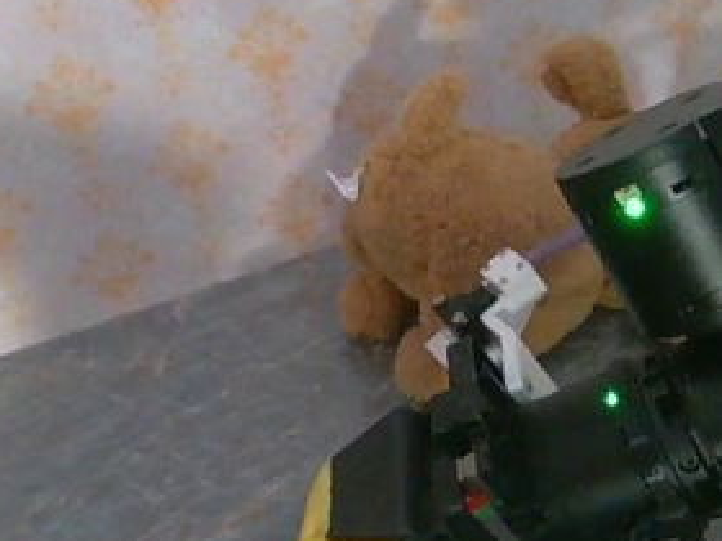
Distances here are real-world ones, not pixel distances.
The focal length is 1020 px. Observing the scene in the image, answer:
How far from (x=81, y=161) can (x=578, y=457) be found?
431 millimetres

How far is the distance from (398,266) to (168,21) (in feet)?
0.787

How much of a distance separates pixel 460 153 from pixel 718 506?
258mm

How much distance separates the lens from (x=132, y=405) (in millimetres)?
597

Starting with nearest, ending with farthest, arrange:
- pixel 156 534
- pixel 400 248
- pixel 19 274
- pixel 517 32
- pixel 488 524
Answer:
pixel 488 524 < pixel 156 534 < pixel 400 248 < pixel 19 274 < pixel 517 32

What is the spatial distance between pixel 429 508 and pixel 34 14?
42.2 cm

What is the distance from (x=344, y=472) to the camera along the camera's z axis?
1.235 feet

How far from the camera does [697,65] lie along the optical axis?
88.9 centimetres

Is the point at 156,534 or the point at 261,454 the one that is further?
the point at 261,454

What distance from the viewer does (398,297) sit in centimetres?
61.0

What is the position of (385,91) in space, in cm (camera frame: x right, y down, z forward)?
(1.6, -13.0, 75.3)

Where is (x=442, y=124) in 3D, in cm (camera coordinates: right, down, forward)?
(4.0, -7.5, 53.9)

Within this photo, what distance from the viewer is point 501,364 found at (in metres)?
0.388

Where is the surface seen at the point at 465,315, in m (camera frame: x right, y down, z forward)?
(0.040, 0.018, 0.412)

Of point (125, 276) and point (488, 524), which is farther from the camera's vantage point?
point (125, 276)

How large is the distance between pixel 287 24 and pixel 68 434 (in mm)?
315

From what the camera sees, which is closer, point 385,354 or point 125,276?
point 385,354

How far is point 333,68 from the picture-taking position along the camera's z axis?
2.386 feet

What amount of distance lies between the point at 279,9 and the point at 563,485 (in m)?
0.449

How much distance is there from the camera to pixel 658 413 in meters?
0.329

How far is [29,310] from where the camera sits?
0.673m

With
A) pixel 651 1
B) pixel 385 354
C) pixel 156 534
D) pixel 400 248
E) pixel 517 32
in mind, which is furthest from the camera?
pixel 651 1

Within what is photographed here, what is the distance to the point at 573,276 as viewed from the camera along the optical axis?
57.3cm
